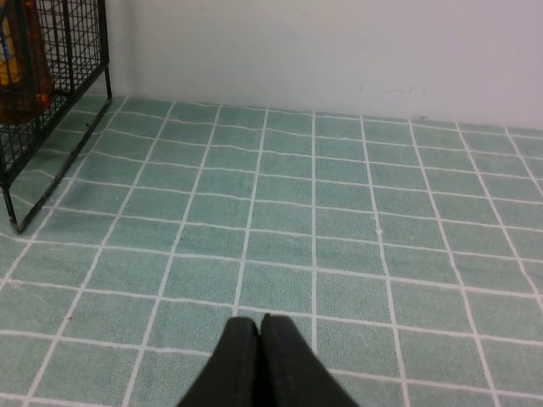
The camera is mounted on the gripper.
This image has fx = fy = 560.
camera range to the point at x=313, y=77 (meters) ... 0.574
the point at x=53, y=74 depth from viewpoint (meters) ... 0.486
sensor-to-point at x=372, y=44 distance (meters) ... 0.551
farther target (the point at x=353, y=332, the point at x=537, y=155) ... point at x=537, y=155
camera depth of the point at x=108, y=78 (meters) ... 0.580
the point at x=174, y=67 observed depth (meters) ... 0.576
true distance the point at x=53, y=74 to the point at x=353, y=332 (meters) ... 0.343
